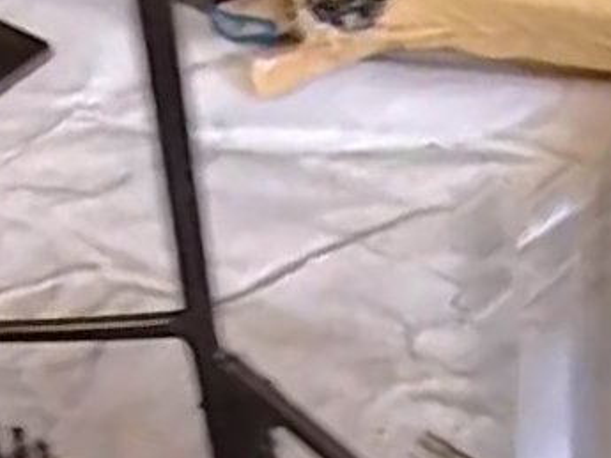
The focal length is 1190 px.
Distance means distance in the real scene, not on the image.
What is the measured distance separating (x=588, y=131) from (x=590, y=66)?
1.62 inches

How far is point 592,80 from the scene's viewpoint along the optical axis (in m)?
0.727

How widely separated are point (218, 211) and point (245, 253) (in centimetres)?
3.7

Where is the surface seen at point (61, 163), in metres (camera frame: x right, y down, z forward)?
(-0.154, -0.041, 0.742)

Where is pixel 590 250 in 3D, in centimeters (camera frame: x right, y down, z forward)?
(16.9, 1.3, 71.5)

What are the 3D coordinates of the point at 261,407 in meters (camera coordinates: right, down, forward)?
(-0.013, 0.051, 0.340)

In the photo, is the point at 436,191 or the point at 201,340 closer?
the point at 201,340

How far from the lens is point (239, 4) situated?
0.820 m

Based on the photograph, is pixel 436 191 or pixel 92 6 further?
pixel 92 6

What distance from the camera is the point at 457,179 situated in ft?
2.425

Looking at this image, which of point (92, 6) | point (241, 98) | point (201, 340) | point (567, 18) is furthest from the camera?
point (92, 6)

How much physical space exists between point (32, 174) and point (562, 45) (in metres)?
0.331

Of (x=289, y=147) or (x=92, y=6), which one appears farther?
(x=92, y=6)

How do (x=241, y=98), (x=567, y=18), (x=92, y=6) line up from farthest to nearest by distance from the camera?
(x=92, y=6), (x=241, y=98), (x=567, y=18)

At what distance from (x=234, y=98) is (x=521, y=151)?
0.610ft

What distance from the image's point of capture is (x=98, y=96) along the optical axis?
0.790 m

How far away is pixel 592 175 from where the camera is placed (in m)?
0.724

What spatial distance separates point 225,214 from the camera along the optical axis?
69.6cm

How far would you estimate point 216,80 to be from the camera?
78.5cm

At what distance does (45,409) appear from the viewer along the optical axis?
59.9 cm

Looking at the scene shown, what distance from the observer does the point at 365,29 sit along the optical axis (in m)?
0.733

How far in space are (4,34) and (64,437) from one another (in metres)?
0.355

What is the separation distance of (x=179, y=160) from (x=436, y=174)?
1.545 ft
